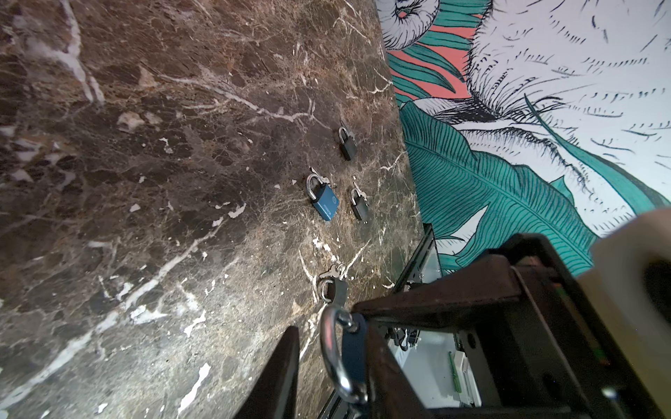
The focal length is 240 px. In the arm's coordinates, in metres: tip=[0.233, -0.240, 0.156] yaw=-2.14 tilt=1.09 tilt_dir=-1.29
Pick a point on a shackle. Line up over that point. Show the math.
Shackle: at (332, 359)
Going straight down, the gripper lands at: (177, 307)
Error right in the image ≈ -0.007 m, after correcting for the viewing angle (in raw pixels, the point is right of the landing spot)
Error up in the image ≈ -0.003 m
Image right, in the arm's axes = (cos(yaw), sin(yaw)) = (cos(-2.14), sin(-2.14)) = (-0.539, -0.842)
Image up, in the arm's axes = (-sin(yaw), cos(yaw)) = (0.842, -0.539)
Move = error right * image right + error up * image up = -0.007 * (-0.539, -0.842) + (-0.003) * (0.842, -0.539) = (0.001, 0.008) m
New position = tip + move = (0.233, -0.240) + (0.001, 0.008) = (0.234, -0.232) m
Length of the move = sqrt(0.001^2 + 0.008^2) = 0.008 m
Lined up before the move (within 0.02 m)? 0.008 < 0.02, so yes
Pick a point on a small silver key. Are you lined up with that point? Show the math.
Small silver key: at (336, 270)
Going straight down, the gripper lands at: (177, 307)
Error right in the image ≈ 0.201 m
Error up in the image ≈ 0.025 m
Image right, in the arm's axes = (cos(yaw), sin(yaw)) = (cos(-2.14), sin(-2.14)) = (-0.539, -0.842)
Image up, in the arm's axes = (-sin(yaw), cos(yaw)) = (0.842, -0.539)
Move = error right * image right + error up * image up = 0.201 * (-0.539, -0.842) + 0.025 * (0.842, -0.539) = (-0.087, -0.183) m
New position = tip + move = (0.233, -0.240) + (-0.087, -0.183) = (0.146, -0.423) m
Length of the move = sqrt((-0.087)^2 + (-0.183)^2) = 0.203 m
Lined up (within 0.02 m)? 0.203 >= 0.02, so no
